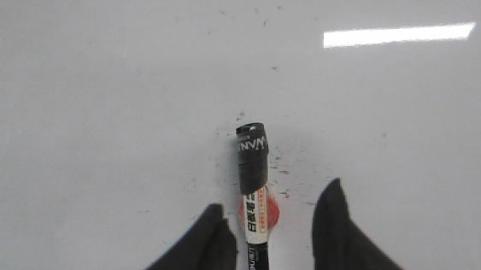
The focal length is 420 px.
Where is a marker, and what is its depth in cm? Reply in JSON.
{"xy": [251, 134], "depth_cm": 26.6}
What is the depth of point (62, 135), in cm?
29.7
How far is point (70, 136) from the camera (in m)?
0.297
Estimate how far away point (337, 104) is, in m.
0.288
